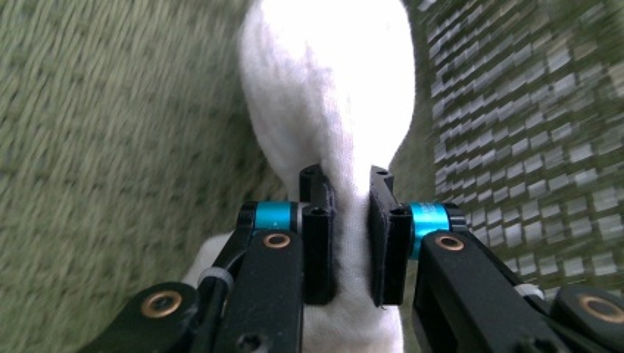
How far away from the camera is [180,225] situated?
0.481ft

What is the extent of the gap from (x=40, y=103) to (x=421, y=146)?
0.699 ft

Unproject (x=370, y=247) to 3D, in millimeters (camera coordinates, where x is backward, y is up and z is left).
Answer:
(-92, -21, -17)

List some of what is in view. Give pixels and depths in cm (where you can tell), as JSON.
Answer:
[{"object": "white cloth", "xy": [331, 111]}, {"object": "basket wall", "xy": [530, 147], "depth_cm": 17.2}]

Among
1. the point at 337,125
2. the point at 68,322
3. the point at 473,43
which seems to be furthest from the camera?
the point at 473,43

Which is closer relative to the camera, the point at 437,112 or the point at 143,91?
the point at 143,91

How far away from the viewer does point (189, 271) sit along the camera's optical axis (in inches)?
5.55

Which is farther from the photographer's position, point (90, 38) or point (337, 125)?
point (90, 38)

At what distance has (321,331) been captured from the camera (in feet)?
0.285

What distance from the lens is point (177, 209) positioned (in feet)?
0.485

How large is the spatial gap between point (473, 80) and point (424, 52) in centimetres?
5.3

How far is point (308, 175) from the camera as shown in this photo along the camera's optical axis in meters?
0.099

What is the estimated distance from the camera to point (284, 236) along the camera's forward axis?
0.074m

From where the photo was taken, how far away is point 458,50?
0.770ft

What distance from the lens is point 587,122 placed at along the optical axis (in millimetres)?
151

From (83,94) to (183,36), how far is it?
0.059 meters

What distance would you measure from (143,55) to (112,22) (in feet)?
0.069

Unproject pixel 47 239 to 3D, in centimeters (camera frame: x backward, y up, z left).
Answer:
(-12.5, -2.5, 10.4)
